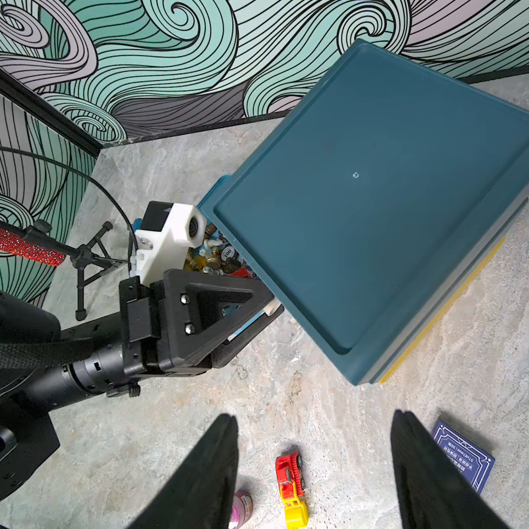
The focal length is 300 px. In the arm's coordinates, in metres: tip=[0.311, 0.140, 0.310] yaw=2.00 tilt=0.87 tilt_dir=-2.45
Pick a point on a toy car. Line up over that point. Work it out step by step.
Toy car: pixel (288, 463)
Going straight down, the gripper lands at: (380, 396)
Gap right in the image ≈ -0.116 m
Gap up in the image ≈ -0.072 m
Image right, in the arm's axes = (cos(yaw), sin(yaw)) = (cos(2.00), sin(2.00)) = (-0.416, 0.909)
Image up, in the arm's axes = (-sin(yaw), cos(yaw)) = (-0.909, -0.416)
Move = gap right × image right + gap up × image up = -0.116 × (-0.416, 0.909) + (-0.072) × (-0.909, -0.416) = (0.114, -0.075) m
New position = tip + move = (0.311, 0.140) + (0.114, -0.075) = (0.425, 0.065) m
Distance to move = √(0.114² + (-0.075)²) = 0.136 m
Lined up before moving (within 0.02 m)? 0.136 ≥ 0.02, so no
